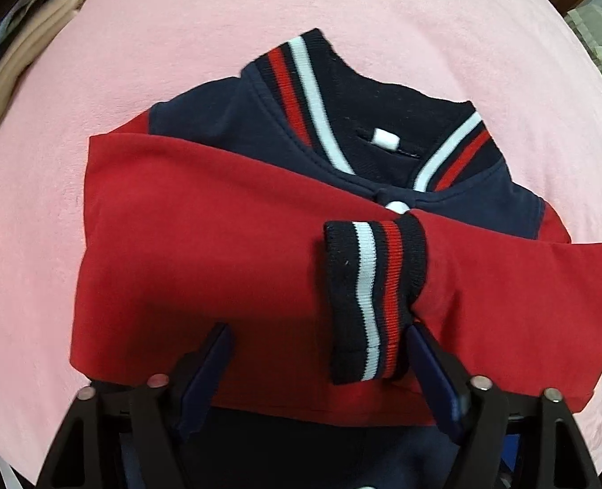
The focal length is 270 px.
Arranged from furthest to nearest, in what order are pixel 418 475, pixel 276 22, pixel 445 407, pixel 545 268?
pixel 276 22 > pixel 545 268 > pixel 418 475 > pixel 445 407

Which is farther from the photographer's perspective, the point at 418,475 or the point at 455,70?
the point at 455,70

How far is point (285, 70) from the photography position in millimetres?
114

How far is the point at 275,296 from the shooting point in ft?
0.35

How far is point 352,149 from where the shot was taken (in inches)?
4.94

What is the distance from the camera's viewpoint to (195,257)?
106 mm

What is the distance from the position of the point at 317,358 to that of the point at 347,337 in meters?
0.02

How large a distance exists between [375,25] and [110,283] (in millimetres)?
238

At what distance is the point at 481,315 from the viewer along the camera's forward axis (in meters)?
0.11

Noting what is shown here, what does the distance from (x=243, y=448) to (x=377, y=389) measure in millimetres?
69

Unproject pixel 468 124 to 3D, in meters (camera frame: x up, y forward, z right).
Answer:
(0.076, 0.136, 0.103)

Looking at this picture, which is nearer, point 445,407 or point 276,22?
point 445,407

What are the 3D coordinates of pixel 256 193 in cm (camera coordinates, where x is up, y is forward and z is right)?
(2.2, 11.7, -1.9)

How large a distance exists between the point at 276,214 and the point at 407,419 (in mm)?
114

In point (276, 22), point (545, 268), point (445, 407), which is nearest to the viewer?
point (445, 407)

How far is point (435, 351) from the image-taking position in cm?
8.2

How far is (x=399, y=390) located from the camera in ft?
0.35

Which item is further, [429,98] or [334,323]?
[429,98]

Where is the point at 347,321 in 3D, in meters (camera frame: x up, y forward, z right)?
(-0.029, 0.100, 0.017)

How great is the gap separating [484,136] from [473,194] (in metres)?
0.04

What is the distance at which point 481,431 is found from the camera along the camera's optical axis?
45 millimetres

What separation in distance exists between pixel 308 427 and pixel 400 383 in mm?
47

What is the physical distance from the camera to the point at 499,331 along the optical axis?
10.7cm
